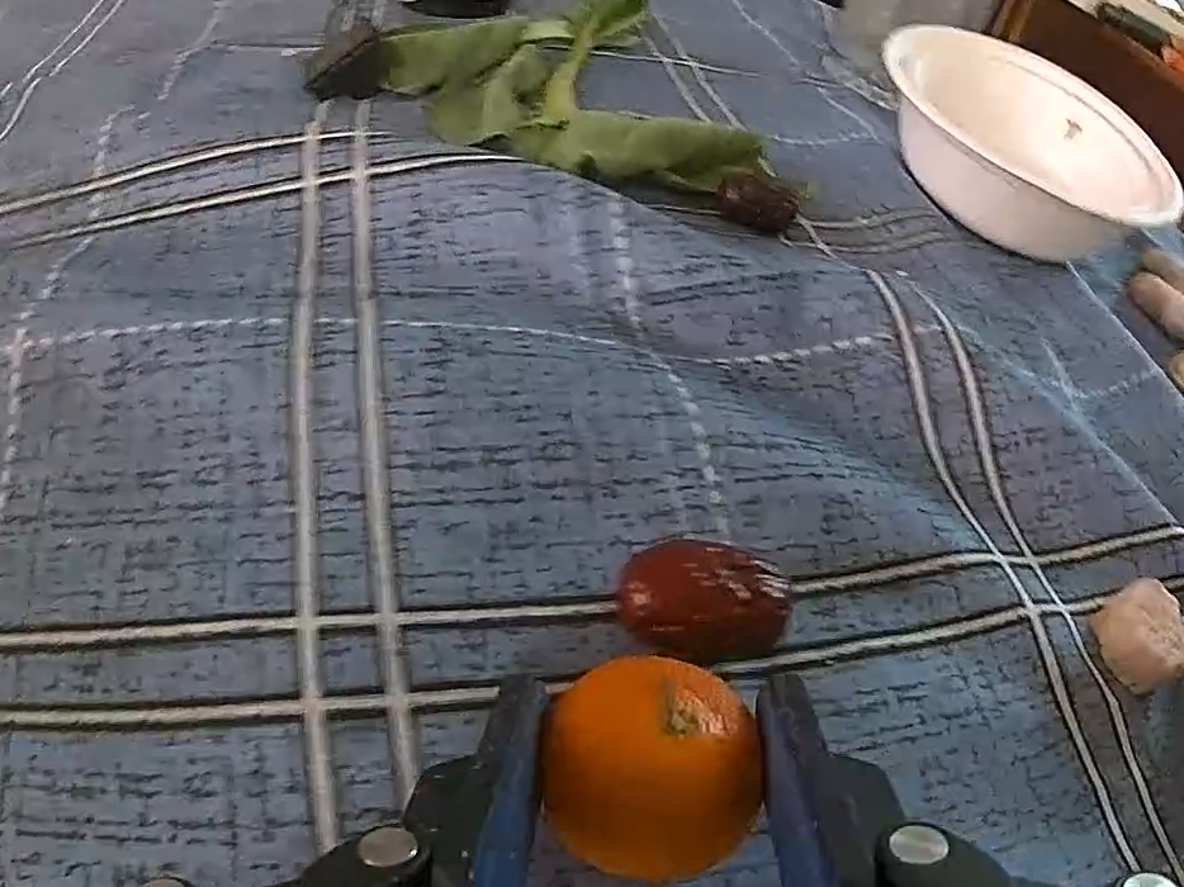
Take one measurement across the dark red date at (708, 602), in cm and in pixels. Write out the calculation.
True span ≈ 3.1 cm
Edges: (619, 580), (788, 622)
Span in pixels = √((788 − 619)² + (622 − 580)²) = 174 px
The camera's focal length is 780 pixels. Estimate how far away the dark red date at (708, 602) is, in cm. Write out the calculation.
Depth = focal length × true span / span in pixels = 780 × 3.1 / 174 = 13.9 cm
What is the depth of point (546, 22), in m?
0.301
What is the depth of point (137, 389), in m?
0.140
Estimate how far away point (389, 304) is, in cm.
17.0
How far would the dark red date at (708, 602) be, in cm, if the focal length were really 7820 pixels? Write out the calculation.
Depth = focal length × true span / span in pixels = 7820 × 3.1 / 174 = 139.3 cm
